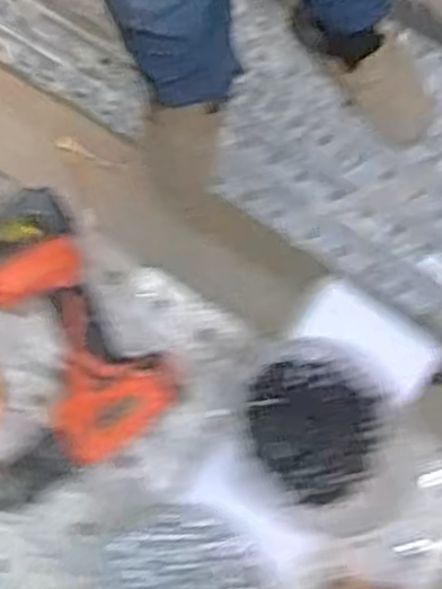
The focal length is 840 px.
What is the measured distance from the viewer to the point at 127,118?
1.277 m

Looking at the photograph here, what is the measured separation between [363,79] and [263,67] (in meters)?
0.157

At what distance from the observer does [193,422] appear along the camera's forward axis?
2.575ft

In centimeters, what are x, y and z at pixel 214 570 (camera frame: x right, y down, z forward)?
(-0.6, 23.1, 74.2)

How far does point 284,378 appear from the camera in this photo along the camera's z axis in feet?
2.566

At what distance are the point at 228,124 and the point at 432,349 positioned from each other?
0.583 m

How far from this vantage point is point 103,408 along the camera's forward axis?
2.476 feet

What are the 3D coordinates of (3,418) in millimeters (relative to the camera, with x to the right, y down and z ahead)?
(-204, 115, 797)

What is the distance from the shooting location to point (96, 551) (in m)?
0.792

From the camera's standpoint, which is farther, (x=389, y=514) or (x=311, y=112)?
(x=311, y=112)

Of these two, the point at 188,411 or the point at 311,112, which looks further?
the point at 311,112

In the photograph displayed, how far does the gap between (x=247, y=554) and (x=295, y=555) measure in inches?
1.60

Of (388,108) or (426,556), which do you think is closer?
(426,556)

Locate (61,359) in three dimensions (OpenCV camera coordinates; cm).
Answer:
(-14.8, 6.0, 78.2)

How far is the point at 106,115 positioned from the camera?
1273 millimetres

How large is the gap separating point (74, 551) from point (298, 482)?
0.214m

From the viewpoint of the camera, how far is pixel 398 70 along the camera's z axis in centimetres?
127.5

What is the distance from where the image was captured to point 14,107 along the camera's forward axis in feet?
8.737

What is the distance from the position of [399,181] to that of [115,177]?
150.4cm

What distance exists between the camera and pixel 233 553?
0.744 meters

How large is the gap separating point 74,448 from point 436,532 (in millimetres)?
330
